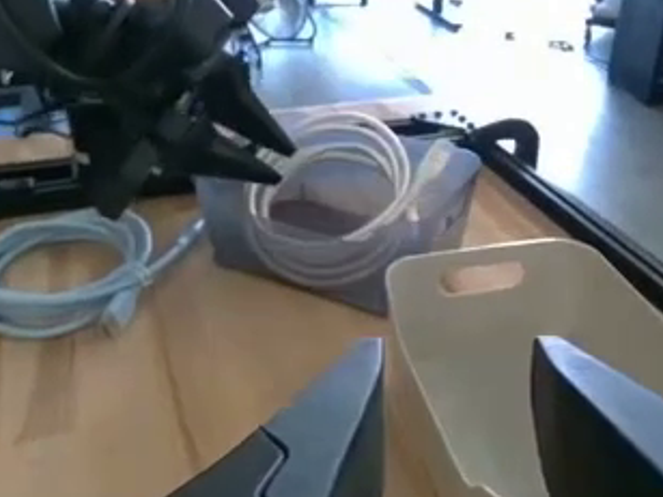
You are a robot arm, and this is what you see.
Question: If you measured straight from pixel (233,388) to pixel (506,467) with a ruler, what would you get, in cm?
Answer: 17.3 cm

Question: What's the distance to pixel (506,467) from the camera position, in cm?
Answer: 37.9 cm

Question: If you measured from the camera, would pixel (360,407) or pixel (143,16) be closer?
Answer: Pixel (360,407)

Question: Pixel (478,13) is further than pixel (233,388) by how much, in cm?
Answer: 442.6 cm

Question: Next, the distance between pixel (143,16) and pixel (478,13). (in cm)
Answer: 484.6 cm

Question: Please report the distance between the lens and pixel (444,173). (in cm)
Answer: 54.9 cm

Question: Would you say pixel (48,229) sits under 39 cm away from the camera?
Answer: No

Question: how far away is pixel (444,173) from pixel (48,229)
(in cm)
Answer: 31.8 cm

